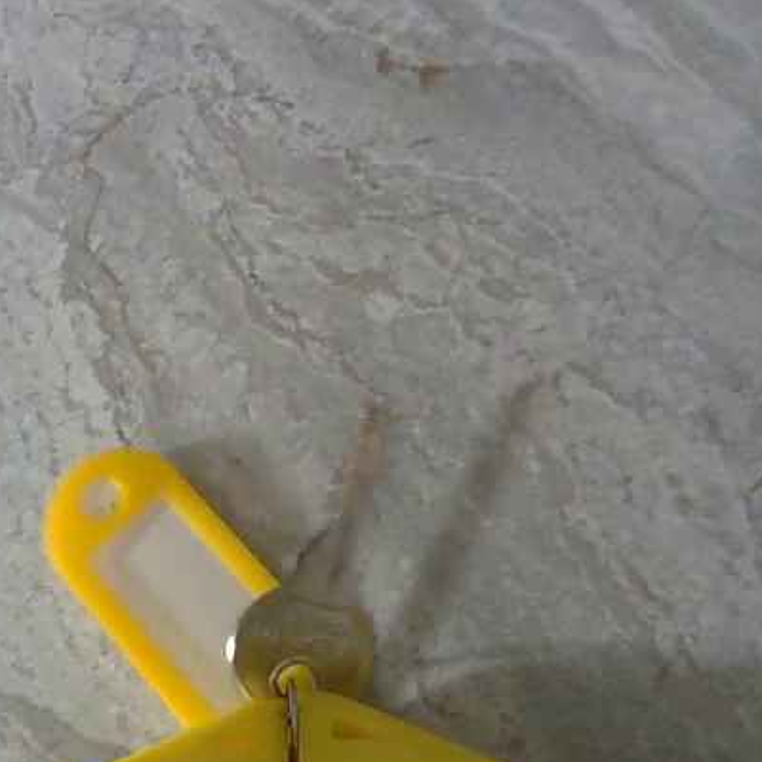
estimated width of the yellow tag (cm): 2
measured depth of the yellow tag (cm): 10
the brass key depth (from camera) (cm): 10
